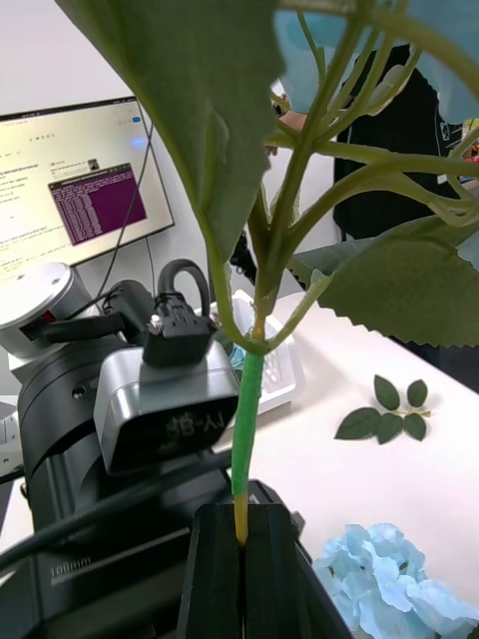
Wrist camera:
Estimate how far from the lens the surface at x=83, y=457 is. Use cm. Just the number. -> 16.4
Assess if the surface at x=26, y=155 is at a larger distance from the camera than the surface at x=53, y=444. (yes/no) -> Yes
Between the surface at x=75, y=606 and the surface at x=81, y=171, what's closest to the camera? -> surface at x=75, y=606
